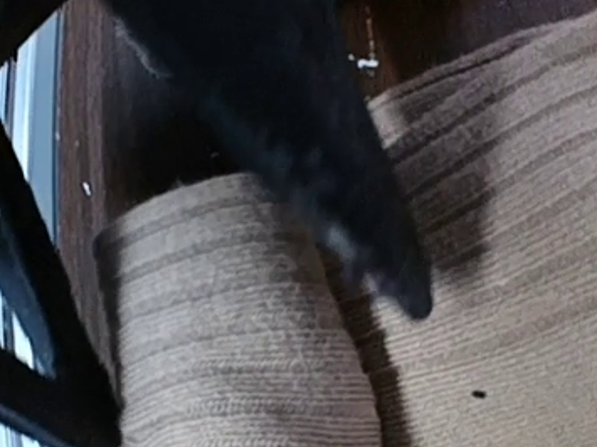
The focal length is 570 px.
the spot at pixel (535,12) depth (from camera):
88 mm
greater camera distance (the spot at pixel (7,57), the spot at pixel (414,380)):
The spot at pixel (7,57)
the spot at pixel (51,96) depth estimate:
158 mm
